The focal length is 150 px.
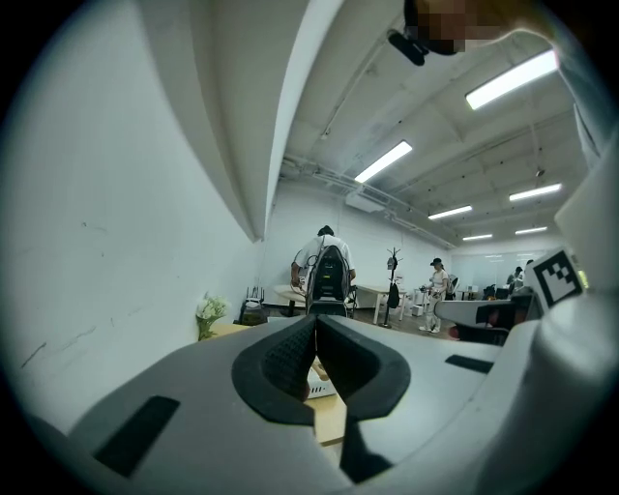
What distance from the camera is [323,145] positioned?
2.272 m

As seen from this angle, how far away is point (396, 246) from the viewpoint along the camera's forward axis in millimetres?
4277

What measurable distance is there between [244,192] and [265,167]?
33.6 centimetres

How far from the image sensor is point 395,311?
3540mm

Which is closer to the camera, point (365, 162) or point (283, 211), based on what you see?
point (365, 162)

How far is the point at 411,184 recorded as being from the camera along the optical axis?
305.4 centimetres

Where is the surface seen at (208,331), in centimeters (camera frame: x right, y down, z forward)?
(-41.3, 34.4, 46.8)

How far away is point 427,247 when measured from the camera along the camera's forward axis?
4767mm

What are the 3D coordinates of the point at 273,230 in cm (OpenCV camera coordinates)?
(-86.3, -35.2, 326.3)

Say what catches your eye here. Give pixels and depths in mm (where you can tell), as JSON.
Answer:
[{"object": "coat stand", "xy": [392, 283], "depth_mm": 2769}, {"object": "person", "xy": [340, 244]}]

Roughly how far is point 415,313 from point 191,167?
5.005m

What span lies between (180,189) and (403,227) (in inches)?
215.94

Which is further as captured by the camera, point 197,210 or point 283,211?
point 283,211

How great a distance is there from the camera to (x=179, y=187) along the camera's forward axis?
0.236 metres

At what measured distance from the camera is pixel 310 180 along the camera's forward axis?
139.26 inches

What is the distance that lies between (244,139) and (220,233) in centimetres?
40.7

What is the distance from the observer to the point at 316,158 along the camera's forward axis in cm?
262.6

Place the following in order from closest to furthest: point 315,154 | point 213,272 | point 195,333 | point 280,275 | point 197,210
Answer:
point 197,210 → point 195,333 → point 213,272 → point 315,154 → point 280,275
